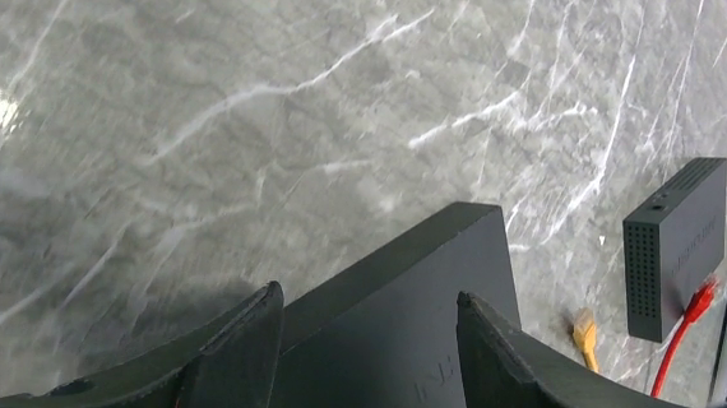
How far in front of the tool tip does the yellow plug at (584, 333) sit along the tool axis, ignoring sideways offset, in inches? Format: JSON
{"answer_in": 3.0}
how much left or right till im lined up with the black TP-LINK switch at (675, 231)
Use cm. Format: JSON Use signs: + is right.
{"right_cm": 21.6}
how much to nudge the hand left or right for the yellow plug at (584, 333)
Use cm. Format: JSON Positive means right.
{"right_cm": 13.0}
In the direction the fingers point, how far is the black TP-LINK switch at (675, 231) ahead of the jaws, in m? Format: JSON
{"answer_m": 0.160}
